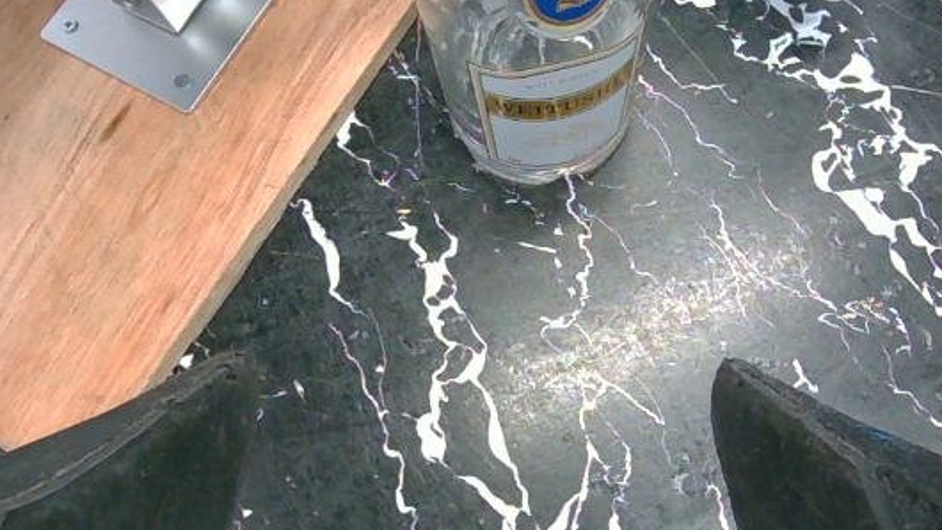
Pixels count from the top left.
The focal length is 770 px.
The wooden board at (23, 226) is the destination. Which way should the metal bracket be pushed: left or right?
left
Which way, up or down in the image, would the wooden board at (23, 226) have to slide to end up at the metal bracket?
up
